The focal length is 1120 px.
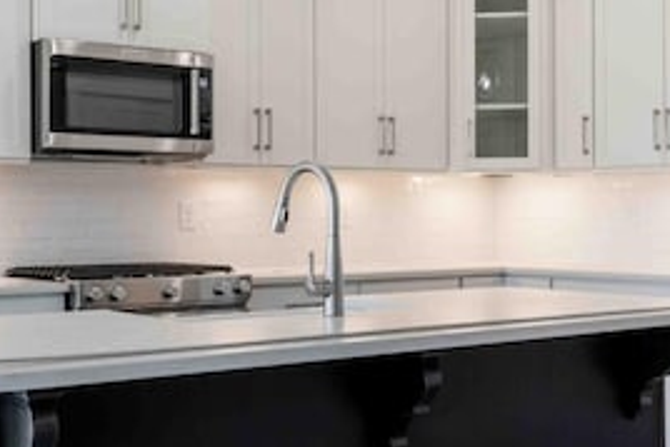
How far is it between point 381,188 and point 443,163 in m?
0.39

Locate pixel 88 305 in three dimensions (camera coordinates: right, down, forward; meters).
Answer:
(-0.89, 0.30, 4.00)

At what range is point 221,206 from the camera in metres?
5.17

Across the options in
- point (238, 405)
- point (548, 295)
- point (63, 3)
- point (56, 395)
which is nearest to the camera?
point (56, 395)

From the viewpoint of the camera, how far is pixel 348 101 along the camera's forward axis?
5220 millimetres

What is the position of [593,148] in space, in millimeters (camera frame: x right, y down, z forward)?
(1196, -350, 5296)

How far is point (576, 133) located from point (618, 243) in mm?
624

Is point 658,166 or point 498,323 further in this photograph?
point 658,166

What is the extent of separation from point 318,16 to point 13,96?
1.59 meters

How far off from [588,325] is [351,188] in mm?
2956

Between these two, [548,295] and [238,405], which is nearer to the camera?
[238,405]

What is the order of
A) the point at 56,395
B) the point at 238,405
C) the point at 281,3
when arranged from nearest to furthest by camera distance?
the point at 56,395 < the point at 238,405 < the point at 281,3

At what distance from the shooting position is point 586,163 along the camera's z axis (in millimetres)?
5334

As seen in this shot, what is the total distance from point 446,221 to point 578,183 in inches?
28.3

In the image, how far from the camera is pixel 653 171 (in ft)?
17.1

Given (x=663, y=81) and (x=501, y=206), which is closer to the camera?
(x=663, y=81)

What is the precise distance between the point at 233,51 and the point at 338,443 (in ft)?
8.55

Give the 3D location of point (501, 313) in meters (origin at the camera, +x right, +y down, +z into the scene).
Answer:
(0.41, 0.22, 2.83)

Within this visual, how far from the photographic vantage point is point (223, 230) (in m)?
5.18

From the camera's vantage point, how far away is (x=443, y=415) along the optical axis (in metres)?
2.82

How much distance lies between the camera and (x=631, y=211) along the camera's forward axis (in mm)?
5556

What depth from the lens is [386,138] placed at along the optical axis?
536 cm

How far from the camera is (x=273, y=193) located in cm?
539
